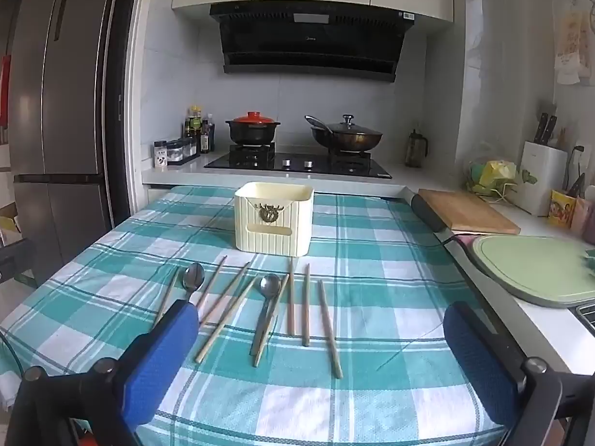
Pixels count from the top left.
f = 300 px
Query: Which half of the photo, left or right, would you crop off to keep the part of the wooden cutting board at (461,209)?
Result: left
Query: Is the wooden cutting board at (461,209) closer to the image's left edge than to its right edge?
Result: no
